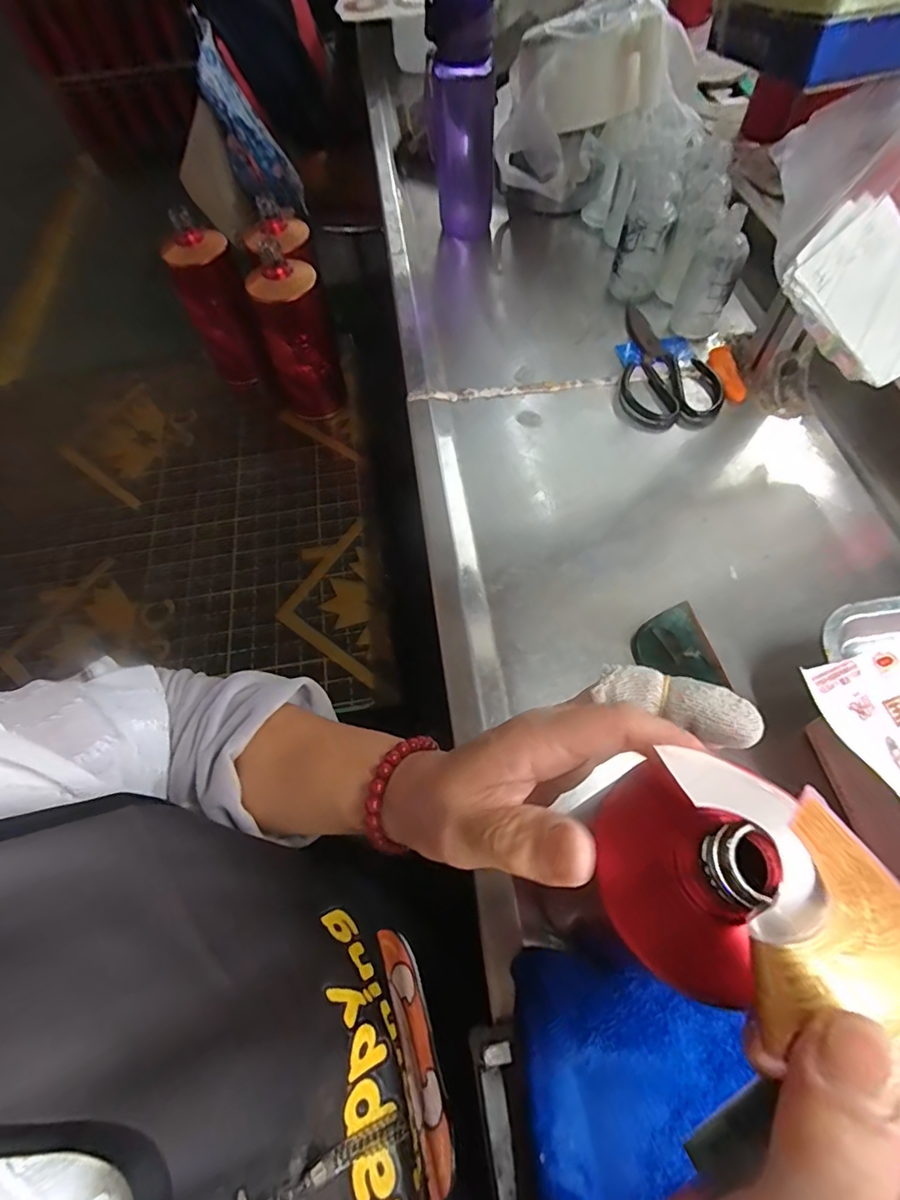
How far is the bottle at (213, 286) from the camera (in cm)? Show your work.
Edges: (176, 207), (254, 385)
Actual size: about 26.2 cm
Apparent size = sqrt((254 - 176)^2 + (385 - 207)^2) = 194 px
Focal length: about 520 px
Depth = focal length * actual size / apparent size = 520 * 26.2 / 194 = 70.2 cm
